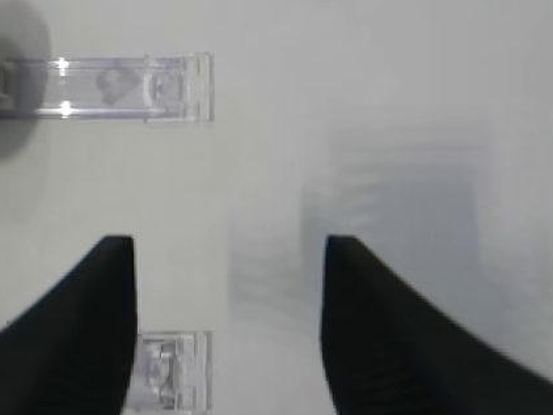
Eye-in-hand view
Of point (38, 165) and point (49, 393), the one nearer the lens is point (49, 393).
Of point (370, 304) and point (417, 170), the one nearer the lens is point (370, 304).
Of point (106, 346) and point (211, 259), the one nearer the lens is point (106, 346).
